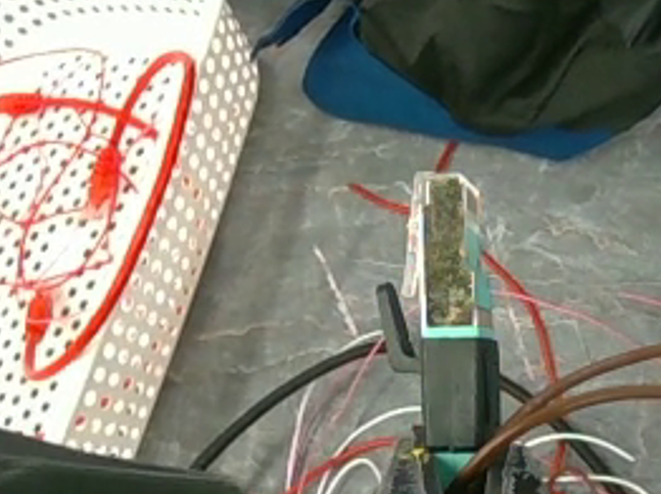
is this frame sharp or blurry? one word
Blurry
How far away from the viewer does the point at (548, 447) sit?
approx. 42.5cm
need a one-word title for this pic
Cables
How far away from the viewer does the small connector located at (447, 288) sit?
approx. 13.5cm
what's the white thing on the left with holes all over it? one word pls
Basket
